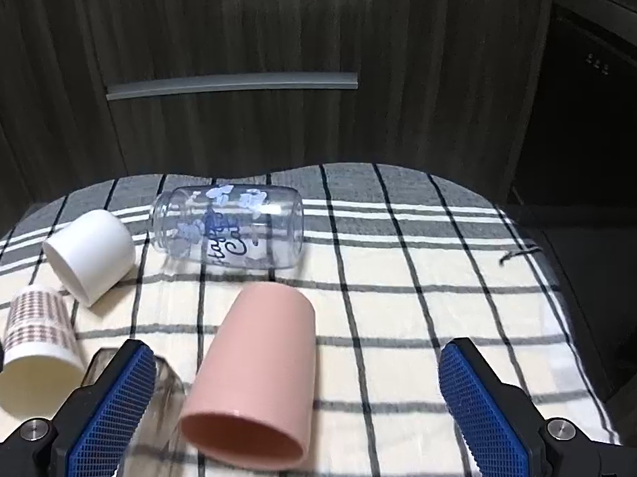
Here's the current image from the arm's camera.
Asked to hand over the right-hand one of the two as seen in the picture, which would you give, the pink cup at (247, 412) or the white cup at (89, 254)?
The pink cup.
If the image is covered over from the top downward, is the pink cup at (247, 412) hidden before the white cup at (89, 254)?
No.
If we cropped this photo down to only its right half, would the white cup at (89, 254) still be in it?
No.
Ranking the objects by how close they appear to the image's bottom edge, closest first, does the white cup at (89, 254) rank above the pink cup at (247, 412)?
No.
